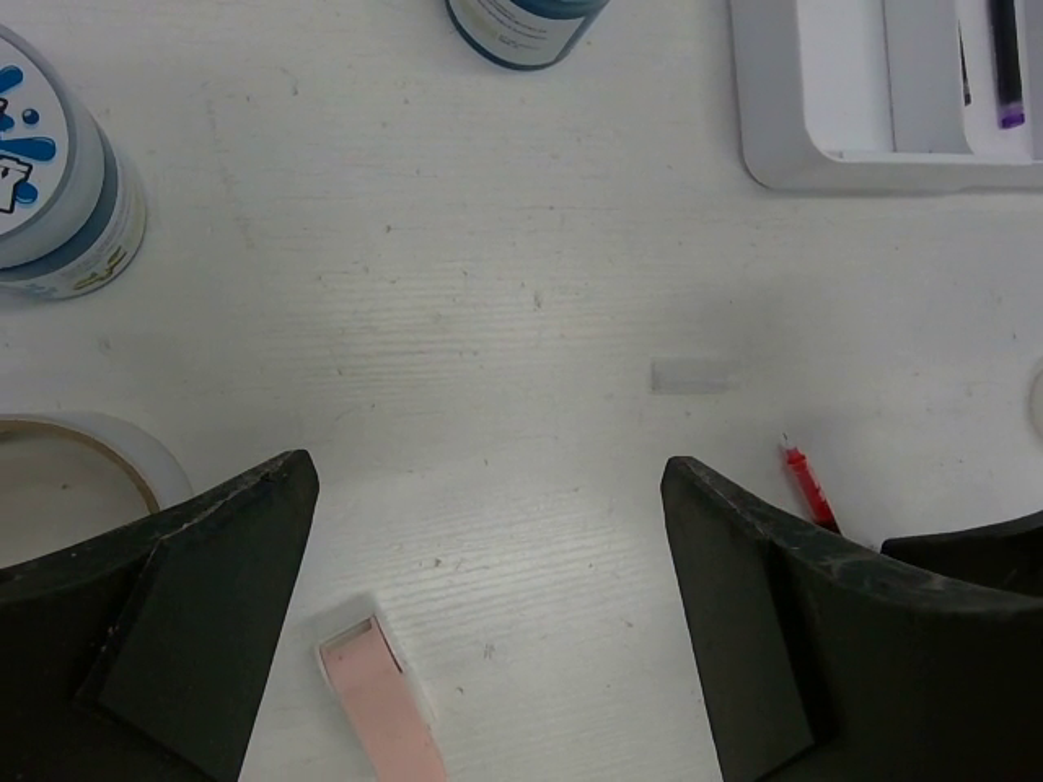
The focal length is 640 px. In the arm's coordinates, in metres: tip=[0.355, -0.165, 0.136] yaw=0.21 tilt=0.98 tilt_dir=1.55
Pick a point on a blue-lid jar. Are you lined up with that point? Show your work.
Blue-lid jar: at (523, 33)
Where the gripper would land if lowered straight down: (404, 454)
Gap right in the image ≈ 0.037 m
Gap up in the image ≈ 0.164 m
Image right, in the arm's axes = (cos(yaw), sin(yaw)) = (cos(0.21), sin(0.21)) = (0.978, 0.208)
Image up, in the arm's axes = (-sin(yaw), cos(yaw)) = (-0.208, 0.978)
Move = gap right · image right + gap up · image up = 0.037 · (0.978, 0.208) + 0.164 · (-0.208, 0.978) = (0.002, 0.168) m
Goal = tip + move = (0.355, -0.165) + (0.002, 0.168) = (0.357, 0.003) m
Length of the move = √(0.002² + 0.168²) = 0.168 m
Lined up (within 0.02 m)? 0.168 ≥ 0.02, so no
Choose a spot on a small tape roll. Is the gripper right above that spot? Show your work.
Small tape roll: at (132, 448)
Where the gripper would land if lowered straight down: (404, 454)
Gap right in the image ≈ -0.093 m
Gap up in the image ≈ 0.002 m
Image right, in the arm's axes = (cos(yaw), sin(yaw)) = (cos(0.21), sin(0.21)) = (0.978, 0.208)
Image up, in the arm's axes = (-sin(yaw), cos(yaw)) = (-0.208, 0.978)
Move = gap right · image right + gap up · image up = -0.093 · (0.978, 0.208) + 0.002 · (-0.208, 0.978) = (-0.091, -0.017) m
Goal = tip + move = (0.355, -0.165) + (-0.091, -0.017) = (0.264, -0.182) m
Length of the move = √((-0.091)² + (-0.017)²) = 0.093 m
Lined up (within 0.02 m)? 0.093 ≥ 0.02, so no
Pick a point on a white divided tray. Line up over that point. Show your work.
White divided tray: at (853, 106)
Where the gripper would land if lowered straight down: (404, 454)
Gap right in the image ≈ 0.224 m
Gap up in the image ≈ 0.177 m
Image right, in the arm's axes = (cos(yaw), sin(yaw)) = (cos(0.21), sin(0.21)) = (0.978, 0.208)
Image up, in the arm's axes = (-sin(yaw), cos(yaw)) = (-0.208, 0.978)
Move = gap right · image right + gap up · image up = 0.224 · (0.978, 0.208) + 0.177 · (-0.208, 0.978) = (0.182, 0.220) m
Goal = tip + move = (0.355, -0.165) + (0.182, 0.220) = (0.537, 0.055) m
Length of the move = √(0.182² + 0.220²) = 0.286 m
Lined up already (within 0.02 m)? 0.286 ≥ 0.02, so no
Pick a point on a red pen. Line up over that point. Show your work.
Red pen: at (799, 465)
Where the gripper would land if lowered straight down: (404, 454)
Gap right in the image ≈ 0.190 m
Gap up in the image ≈ -0.006 m
Image right, in the arm's axes = (cos(yaw), sin(yaw)) = (cos(0.21), sin(0.21)) = (0.978, 0.208)
Image up, in the arm's axes = (-sin(yaw), cos(yaw)) = (-0.208, 0.978)
Move = gap right · image right + gap up · image up = 0.190 · (0.978, 0.208) + (-0.006) · (-0.208, 0.978) = (0.187, 0.034) m
Goal = tip + move = (0.355, -0.165) + (0.187, 0.034) = (0.542, -0.131) m
Length of the move = √(0.187² + 0.034²) = 0.190 m
Lined up already (within 0.02 m)? 0.190 ≥ 0.02, so no
